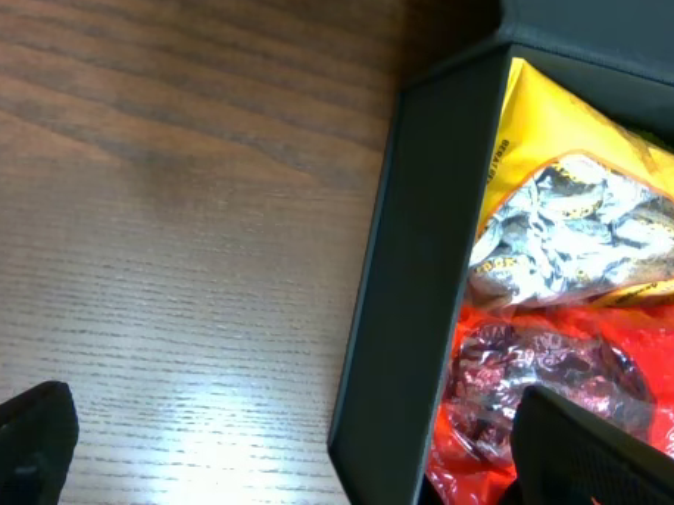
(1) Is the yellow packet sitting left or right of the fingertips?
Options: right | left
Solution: right
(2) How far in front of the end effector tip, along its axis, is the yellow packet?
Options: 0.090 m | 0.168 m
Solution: 0.090 m
